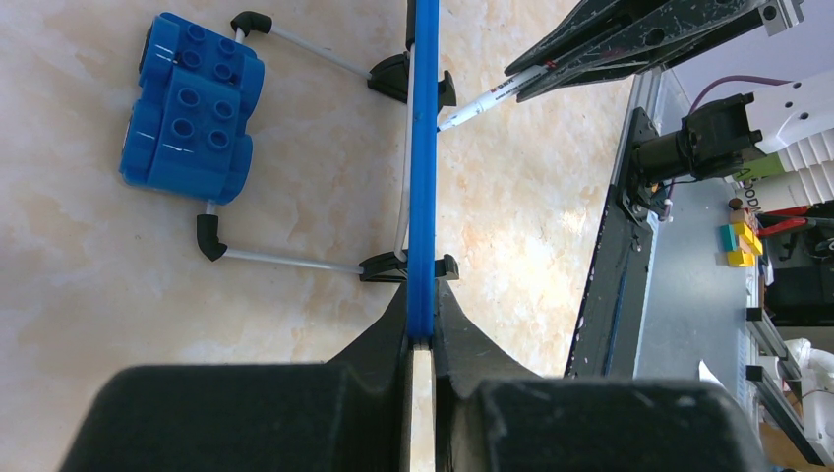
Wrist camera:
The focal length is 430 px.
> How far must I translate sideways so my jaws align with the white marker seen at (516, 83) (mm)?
right: 56 mm
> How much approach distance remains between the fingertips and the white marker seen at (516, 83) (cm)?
15.7 cm
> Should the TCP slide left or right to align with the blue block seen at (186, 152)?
left
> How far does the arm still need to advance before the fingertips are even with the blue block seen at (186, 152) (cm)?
8.0 cm
